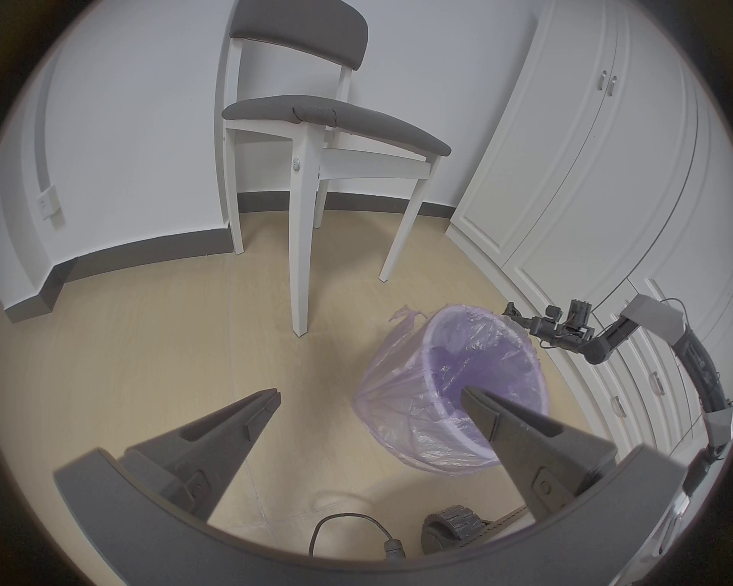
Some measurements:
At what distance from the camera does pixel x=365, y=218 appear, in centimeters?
Estimated at 94.6 centimeters.
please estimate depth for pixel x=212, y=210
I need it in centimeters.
It's 45.0 centimeters away.
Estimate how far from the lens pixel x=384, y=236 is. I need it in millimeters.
872 millimeters, roughly.
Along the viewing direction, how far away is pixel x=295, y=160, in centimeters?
About 19.0 centimeters.
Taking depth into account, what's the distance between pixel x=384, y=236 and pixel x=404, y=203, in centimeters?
My estimate is 36.2 centimeters.
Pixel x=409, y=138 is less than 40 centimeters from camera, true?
yes
